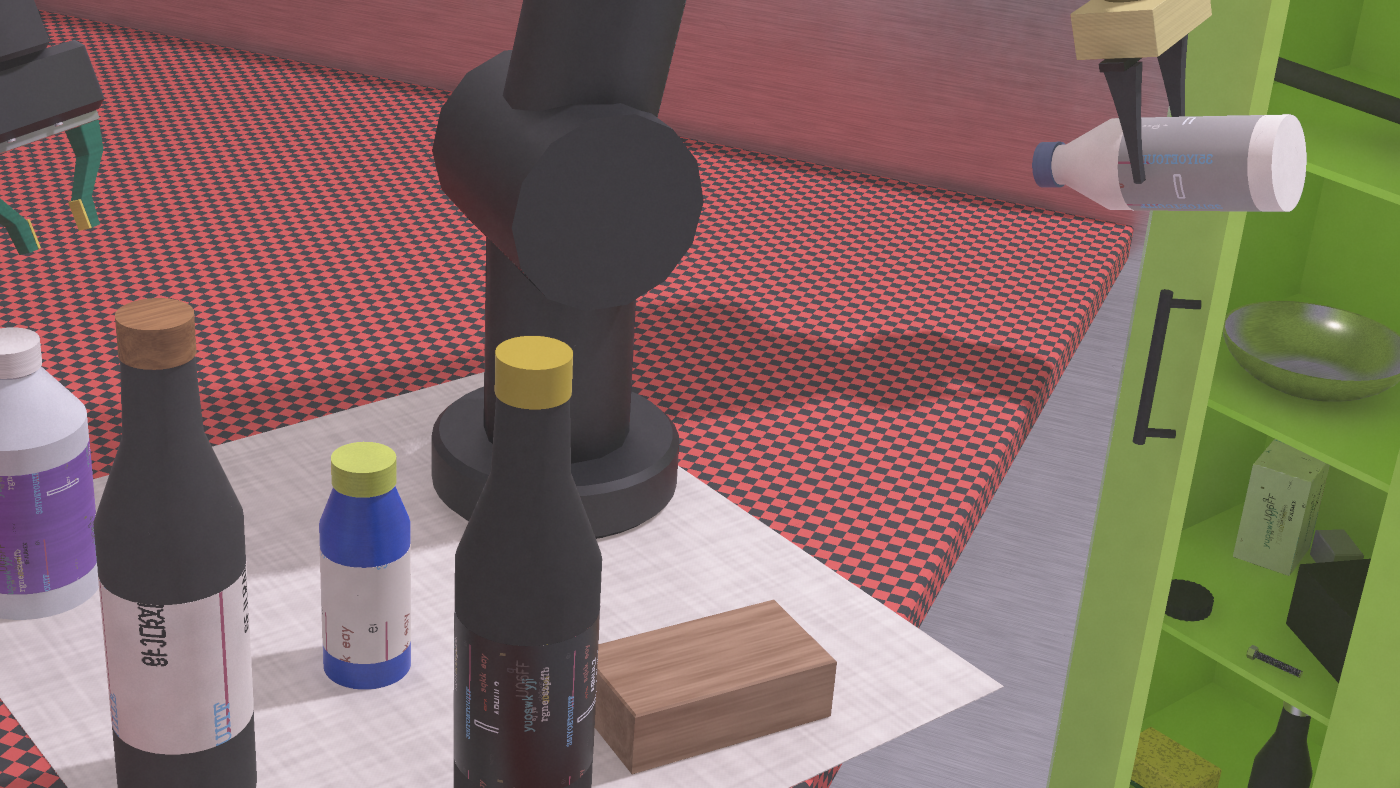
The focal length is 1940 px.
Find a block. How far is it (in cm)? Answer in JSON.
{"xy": [709, 685], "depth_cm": 89.8}
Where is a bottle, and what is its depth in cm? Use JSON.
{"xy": [527, 592], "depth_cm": 76.4}
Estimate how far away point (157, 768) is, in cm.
82.2
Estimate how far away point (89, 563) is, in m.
0.982
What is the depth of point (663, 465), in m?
1.084
